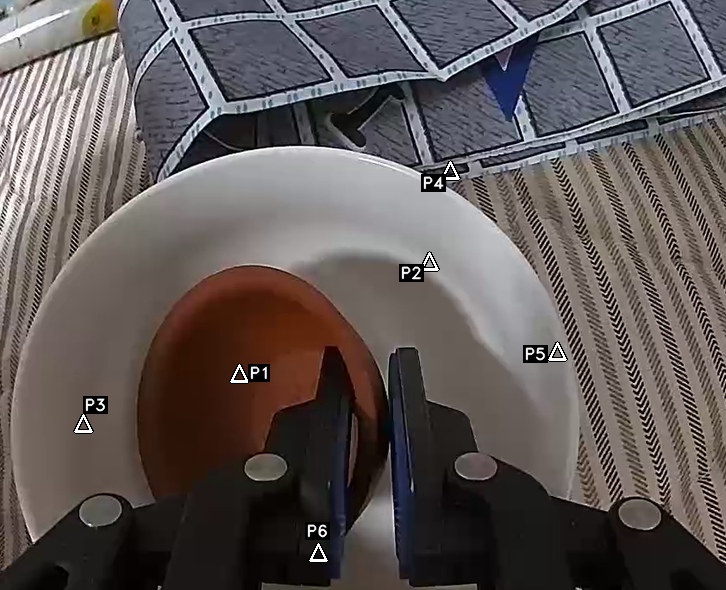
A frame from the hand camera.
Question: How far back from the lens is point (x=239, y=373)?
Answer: 0.131 m.

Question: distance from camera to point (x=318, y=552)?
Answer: 0.072 m.

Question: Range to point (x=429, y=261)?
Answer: 0.120 m.

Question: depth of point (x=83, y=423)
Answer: 0.114 m.

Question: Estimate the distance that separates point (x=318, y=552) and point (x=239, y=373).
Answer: 0.067 m.

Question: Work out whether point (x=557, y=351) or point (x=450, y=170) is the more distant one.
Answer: Point (x=450, y=170).

